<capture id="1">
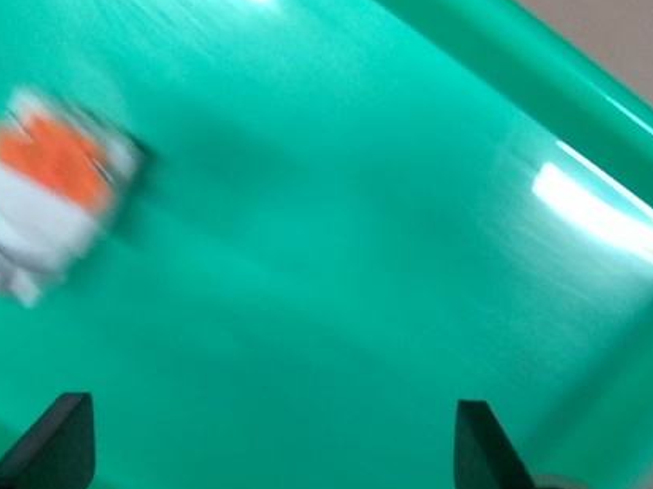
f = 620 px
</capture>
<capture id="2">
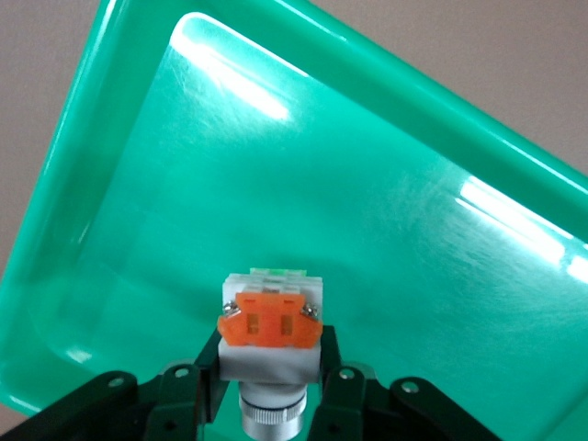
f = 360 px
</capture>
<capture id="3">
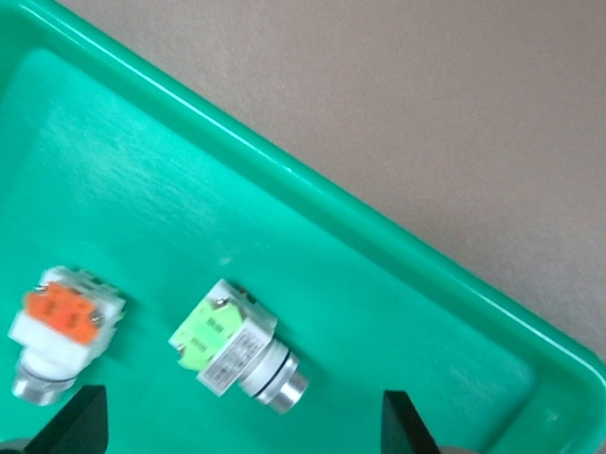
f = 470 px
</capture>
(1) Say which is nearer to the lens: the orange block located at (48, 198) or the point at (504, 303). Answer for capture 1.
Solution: the orange block located at (48, 198)
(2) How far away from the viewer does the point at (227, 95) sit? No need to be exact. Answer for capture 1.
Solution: roughly 20 cm
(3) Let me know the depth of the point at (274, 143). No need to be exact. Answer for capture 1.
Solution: roughly 21 cm
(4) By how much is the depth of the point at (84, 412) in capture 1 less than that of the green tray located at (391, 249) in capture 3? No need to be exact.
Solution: 5 cm
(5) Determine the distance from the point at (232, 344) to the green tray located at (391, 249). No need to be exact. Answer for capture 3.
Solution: roughly 8 cm
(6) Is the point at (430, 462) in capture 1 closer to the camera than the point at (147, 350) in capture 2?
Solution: nope
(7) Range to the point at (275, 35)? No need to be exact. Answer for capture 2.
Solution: roughly 15 cm
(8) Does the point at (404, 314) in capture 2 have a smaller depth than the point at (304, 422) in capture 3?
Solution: yep
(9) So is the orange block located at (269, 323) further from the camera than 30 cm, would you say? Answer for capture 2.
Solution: nope
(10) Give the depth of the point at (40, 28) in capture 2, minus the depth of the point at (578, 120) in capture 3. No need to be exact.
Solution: -5 cm
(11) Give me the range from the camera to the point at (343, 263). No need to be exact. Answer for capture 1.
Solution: roughly 22 cm
